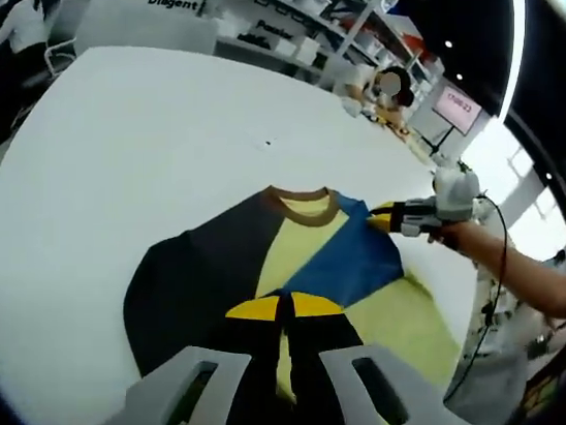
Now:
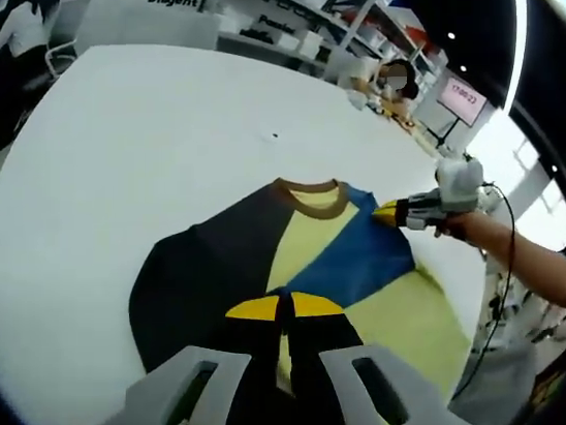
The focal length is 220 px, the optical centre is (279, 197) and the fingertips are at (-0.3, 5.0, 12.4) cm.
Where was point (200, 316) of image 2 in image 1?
[194, 320]
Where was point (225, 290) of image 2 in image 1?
[218, 294]
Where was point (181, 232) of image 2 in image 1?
[174, 237]
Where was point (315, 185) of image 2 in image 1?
[306, 193]
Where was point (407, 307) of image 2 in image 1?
[396, 313]
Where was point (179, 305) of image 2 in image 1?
[172, 308]
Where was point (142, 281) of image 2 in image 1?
[136, 285]
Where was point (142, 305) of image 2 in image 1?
[136, 309]
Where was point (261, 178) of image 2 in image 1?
[253, 185]
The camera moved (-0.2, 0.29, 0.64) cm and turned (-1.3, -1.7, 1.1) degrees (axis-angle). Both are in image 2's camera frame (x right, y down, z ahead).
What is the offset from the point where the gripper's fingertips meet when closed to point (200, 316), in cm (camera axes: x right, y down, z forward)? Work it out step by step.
Match in image 1: (194, 320)
Lens distortion: too large to triangulate
Depth ~ 14.9 cm
Right of the camera ~ -6.3 cm
Down from the camera ~ 9.6 cm
Offset = (right, down, depth) - fingertips = (-6.3, 9.6, 14.9) - (-0.3, 5.0, 12.4) = (-6.0, 4.6, 2.5) cm
Between the fingers? no
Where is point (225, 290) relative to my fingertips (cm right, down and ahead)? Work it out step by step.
Match in image 1: (218, 294)
Lens distortion: too large to triangulate
Depth ~ 17.7 cm
Right of the camera ~ -4.8 cm
Down from the camera ~ 8.1 cm
Offset = (right, down, depth) - fingertips = (-4.8, 8.1, 17.7) - (-0.3, 5.0, 12.4) = (-4.5, 3.1, 5.3) cm
Between the fingers? no
